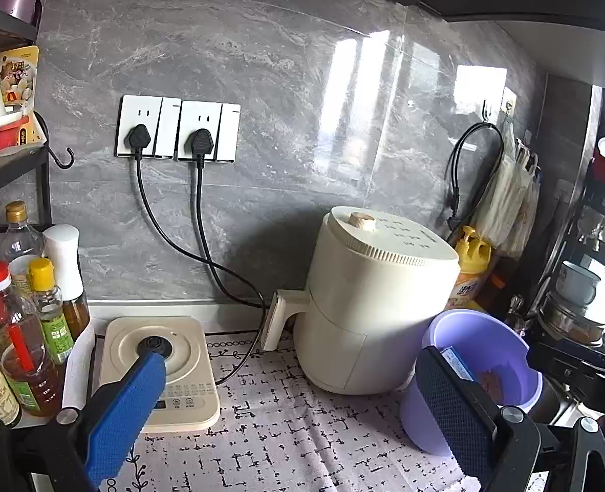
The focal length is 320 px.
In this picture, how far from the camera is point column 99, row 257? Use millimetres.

Looks like 433 mm.

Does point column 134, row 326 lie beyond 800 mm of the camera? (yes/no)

No

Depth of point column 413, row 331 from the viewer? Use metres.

About 0.418 m from the camera.

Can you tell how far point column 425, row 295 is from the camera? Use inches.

The depth is 15.7 in.

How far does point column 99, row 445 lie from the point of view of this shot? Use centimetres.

Roughly 5.9 cm from the viewpoint.

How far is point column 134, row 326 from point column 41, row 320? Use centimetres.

About 17.4 cm apart.

